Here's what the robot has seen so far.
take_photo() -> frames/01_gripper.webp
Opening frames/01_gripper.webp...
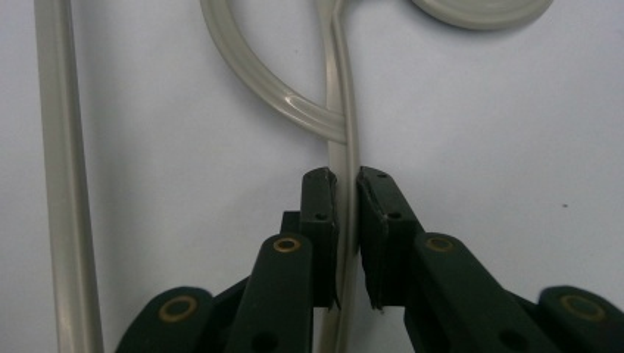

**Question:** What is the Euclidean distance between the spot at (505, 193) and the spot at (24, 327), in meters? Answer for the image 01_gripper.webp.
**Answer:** 0.17

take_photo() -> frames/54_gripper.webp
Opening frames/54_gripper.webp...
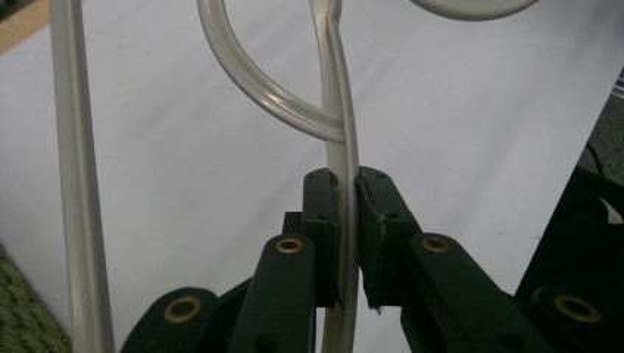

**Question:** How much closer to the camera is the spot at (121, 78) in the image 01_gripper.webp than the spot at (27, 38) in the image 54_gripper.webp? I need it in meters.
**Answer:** 0.21

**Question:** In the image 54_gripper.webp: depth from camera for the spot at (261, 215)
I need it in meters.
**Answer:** 0.23

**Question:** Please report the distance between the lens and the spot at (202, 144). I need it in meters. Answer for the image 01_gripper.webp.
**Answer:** 0.12

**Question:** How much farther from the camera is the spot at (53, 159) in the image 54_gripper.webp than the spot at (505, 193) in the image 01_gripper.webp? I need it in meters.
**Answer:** 0.15

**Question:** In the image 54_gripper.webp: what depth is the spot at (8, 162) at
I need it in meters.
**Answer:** 0.26

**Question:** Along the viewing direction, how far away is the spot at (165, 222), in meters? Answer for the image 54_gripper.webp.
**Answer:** 0.23

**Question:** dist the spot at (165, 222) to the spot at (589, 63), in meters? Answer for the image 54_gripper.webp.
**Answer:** 0.37

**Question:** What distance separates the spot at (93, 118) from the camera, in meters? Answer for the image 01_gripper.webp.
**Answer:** 0.12

